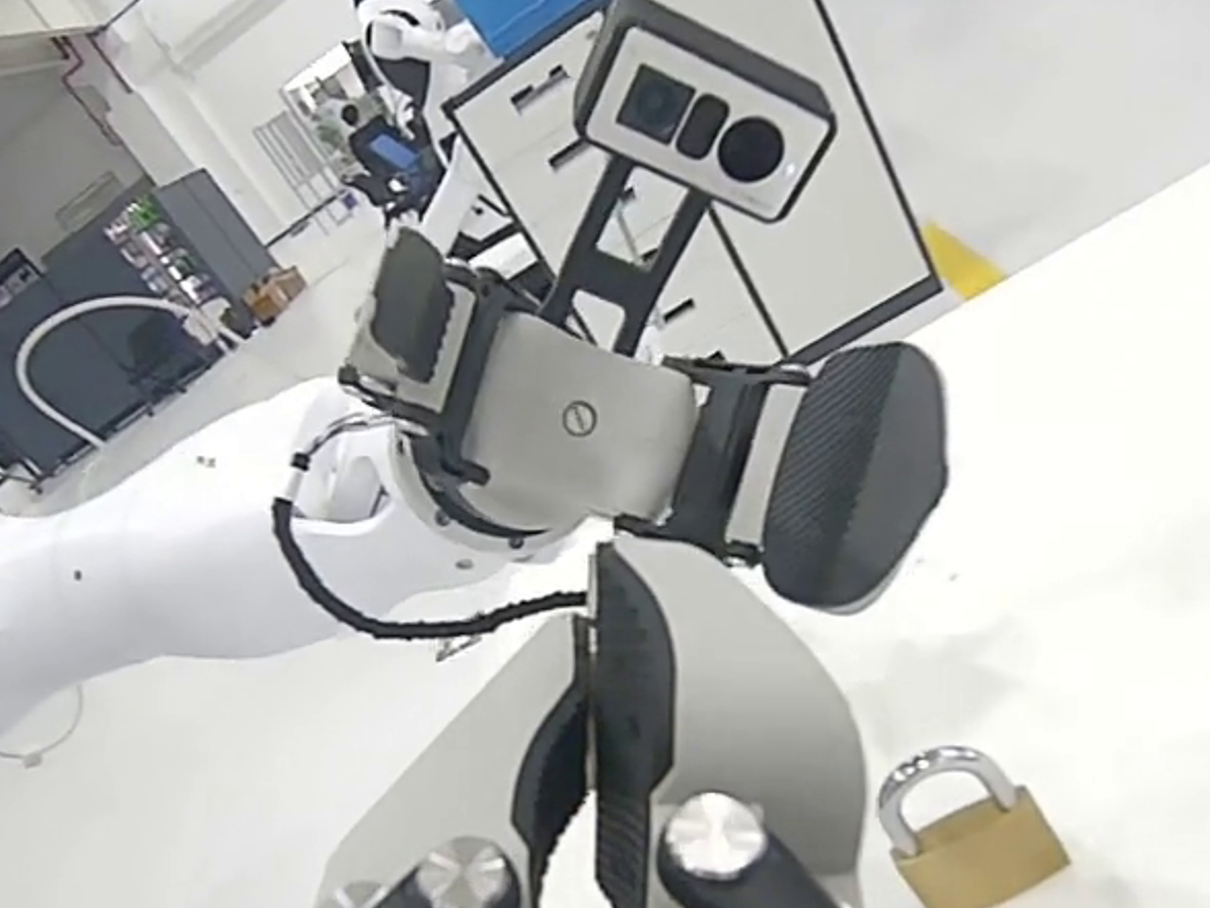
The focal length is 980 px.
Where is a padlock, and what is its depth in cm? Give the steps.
Position in the image: (968, 841)
Opposite edges: (895, 868), (1024, 791)
Size in pixels = √((1024 − 895)² + (868 − 791)²) = 150 px
Actual size ≈ 4.3 cm
Depth = focal length × actual size / size in pixels = 980 × 4.3 / 150 = 28.1 cm
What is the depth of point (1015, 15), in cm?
328.7
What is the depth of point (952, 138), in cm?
280.6
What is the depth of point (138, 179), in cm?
641.9
